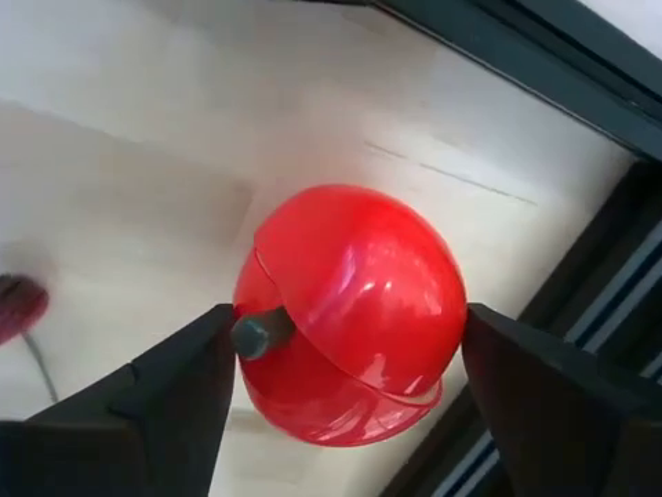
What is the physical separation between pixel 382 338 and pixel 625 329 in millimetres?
157

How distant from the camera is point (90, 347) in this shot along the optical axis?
0.456 ft

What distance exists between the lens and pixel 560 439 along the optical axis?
75mm

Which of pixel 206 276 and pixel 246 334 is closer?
pixel 246 334

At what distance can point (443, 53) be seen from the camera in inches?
4.66

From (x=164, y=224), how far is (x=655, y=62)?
0.440 ft

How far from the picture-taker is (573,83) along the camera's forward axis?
113 millimetres

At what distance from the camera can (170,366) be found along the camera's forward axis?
0.07 m

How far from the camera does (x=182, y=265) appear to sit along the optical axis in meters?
0.13

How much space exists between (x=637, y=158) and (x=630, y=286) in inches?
1.71

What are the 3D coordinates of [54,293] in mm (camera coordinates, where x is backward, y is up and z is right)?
(-127, -13, -80)

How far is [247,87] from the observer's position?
0.11 meters

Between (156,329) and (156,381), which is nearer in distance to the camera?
(156,381)

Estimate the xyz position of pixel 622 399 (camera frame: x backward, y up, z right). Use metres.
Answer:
(-0.065, -0.021, 0.041)

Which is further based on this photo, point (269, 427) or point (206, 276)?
point (269, 427)

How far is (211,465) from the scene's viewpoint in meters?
0.09

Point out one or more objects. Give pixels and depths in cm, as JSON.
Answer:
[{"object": "glossy red apple", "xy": [348, 316], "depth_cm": 8.2}, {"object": "small dark red berry", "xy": [2, 309], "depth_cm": 10.6}]

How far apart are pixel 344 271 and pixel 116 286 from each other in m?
0.08
